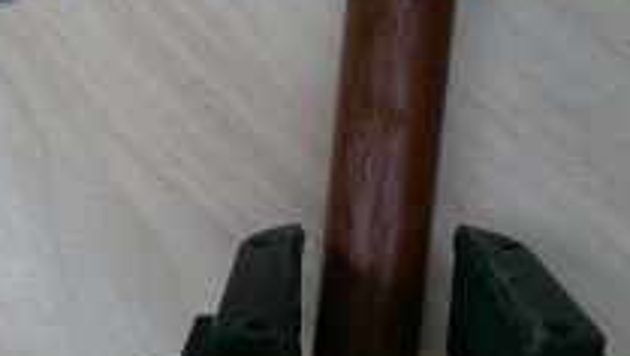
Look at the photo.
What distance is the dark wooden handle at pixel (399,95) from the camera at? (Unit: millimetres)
approximately 91 millimetres
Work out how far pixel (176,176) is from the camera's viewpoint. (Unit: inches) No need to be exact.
approximately 5 inches
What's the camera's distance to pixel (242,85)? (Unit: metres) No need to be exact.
approximately 0.12 metres
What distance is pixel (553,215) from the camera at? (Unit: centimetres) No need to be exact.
approximately 12 centimetres
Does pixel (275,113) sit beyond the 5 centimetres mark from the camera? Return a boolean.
true
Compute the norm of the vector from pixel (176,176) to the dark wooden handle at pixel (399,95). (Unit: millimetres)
approximately 49 millimetres
